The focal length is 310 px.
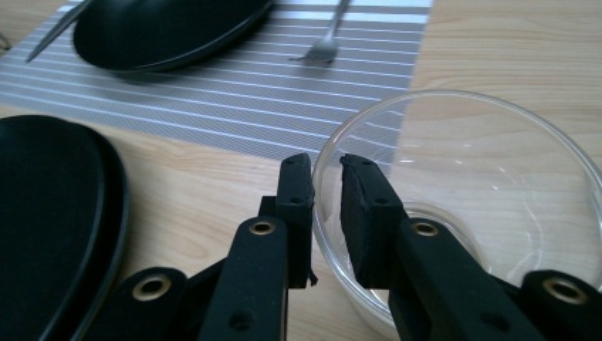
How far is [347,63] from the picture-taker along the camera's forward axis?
0.780 ft

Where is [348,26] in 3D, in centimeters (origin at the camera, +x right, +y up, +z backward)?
(4.1, 12.3, -26.2)

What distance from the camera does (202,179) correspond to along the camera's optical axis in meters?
0.206

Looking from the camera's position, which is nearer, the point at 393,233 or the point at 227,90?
the point at 393,233

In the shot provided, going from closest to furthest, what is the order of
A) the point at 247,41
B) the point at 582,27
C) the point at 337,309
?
1. the point at 337,309
2. the point at 582,27
3. the point at 247,41

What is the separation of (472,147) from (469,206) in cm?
3.8

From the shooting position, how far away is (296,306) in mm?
153

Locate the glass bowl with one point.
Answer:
(462, 206)

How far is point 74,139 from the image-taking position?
7.88 inches

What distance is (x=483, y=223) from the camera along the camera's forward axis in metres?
0.156

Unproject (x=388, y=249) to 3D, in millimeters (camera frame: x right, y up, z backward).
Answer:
(22, -20, -78)

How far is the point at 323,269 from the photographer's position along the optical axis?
0.524 feet

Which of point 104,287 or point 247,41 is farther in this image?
point 247,41

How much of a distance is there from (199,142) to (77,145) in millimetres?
76

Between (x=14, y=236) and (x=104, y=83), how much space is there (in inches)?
6.18

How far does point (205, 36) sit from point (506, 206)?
0.883 ft

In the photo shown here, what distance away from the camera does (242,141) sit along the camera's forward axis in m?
0.216

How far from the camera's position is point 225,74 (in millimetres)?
259
